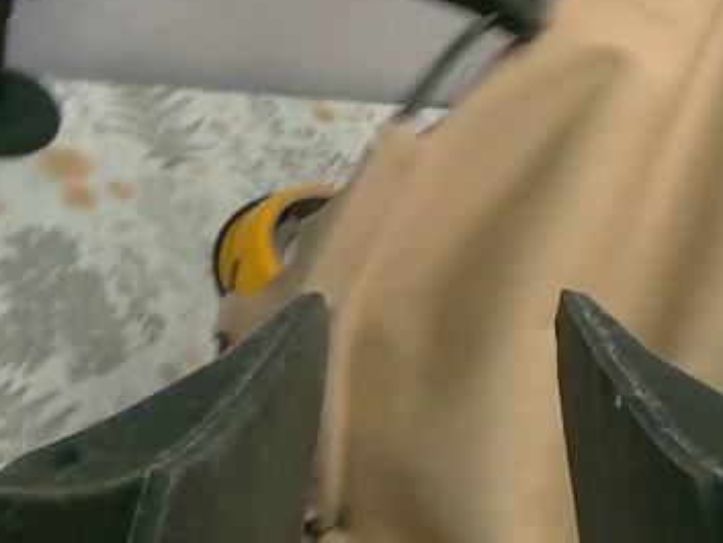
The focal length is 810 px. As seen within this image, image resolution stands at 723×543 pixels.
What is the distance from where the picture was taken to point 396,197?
301 mm

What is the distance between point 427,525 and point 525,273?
0.096 meters

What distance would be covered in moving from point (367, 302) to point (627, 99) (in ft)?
0.426

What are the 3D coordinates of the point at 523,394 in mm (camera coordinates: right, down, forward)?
(58, 44, 286)

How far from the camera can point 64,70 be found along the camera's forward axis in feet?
2.782

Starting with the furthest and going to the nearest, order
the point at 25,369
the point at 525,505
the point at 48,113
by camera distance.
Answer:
the point at 48,113 → the point at 25,369 → the point at 525,505

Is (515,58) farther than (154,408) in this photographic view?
Yes

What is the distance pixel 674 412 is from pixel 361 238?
21.9 centimetres

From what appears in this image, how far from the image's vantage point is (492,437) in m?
0.283

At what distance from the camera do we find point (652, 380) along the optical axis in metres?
0.098

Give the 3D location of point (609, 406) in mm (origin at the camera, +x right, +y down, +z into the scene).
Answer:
(31, 17, 99)

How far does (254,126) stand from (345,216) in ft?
2.009

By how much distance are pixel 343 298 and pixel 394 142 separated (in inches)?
2.40

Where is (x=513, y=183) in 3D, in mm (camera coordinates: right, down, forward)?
(59, -34, 307)

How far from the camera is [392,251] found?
0.309 m

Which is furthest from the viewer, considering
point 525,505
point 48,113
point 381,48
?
point 381,48

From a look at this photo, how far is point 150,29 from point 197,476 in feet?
2.737

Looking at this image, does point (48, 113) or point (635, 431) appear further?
point (48, 113)

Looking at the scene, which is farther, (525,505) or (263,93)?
(263,93)

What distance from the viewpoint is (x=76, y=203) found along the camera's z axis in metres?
0.734

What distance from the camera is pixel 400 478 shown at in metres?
0.297

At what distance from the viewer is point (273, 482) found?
0.106 metres

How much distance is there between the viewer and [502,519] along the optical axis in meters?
0.276
